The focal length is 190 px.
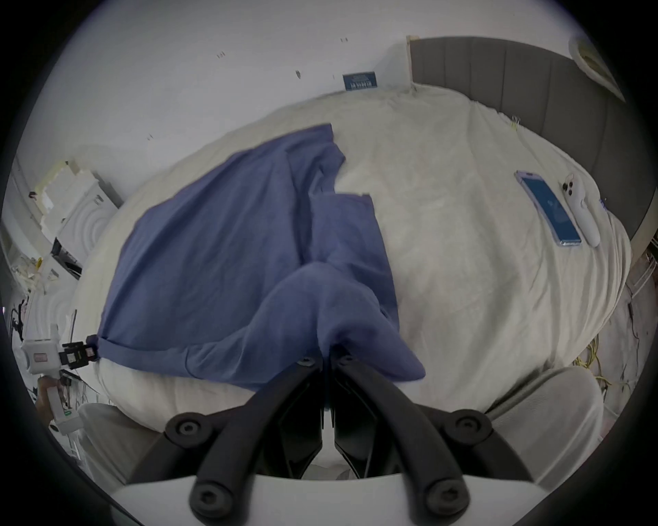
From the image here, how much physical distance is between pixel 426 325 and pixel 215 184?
0.40 meters

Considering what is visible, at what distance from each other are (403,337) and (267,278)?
140 millimetres

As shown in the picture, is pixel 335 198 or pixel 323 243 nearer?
pixel 323 243

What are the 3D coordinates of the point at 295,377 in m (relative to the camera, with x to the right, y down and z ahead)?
(-0.015, 0.048, 0.073)

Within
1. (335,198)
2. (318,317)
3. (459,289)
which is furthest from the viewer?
(335,198)

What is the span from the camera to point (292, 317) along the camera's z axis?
13.1 cm

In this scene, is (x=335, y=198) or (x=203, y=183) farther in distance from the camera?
(x=203, y=183)

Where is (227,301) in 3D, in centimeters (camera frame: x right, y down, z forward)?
(-11.1, 4.1, 19.1)

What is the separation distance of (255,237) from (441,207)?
22.7 cm

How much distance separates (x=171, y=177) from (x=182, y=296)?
0.72m

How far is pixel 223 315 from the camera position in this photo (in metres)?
0.18

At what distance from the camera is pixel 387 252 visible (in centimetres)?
18.1

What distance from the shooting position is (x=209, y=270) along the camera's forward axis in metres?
0.22

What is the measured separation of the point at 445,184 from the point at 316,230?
0.18 meters

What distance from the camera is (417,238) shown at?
0.597ft

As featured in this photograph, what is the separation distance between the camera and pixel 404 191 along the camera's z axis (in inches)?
8.73

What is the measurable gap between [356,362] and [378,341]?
0.119ft

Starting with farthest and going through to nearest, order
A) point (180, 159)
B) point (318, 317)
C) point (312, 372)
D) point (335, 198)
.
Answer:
point (180, 159) → point (335, 198) → point (318, 317) → point (312, 372)

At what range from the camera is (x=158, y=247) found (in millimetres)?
266

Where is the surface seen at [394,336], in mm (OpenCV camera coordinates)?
(42, 48, 117)

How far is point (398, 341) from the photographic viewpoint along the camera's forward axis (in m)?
0.12

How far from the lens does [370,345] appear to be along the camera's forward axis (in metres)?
0.11
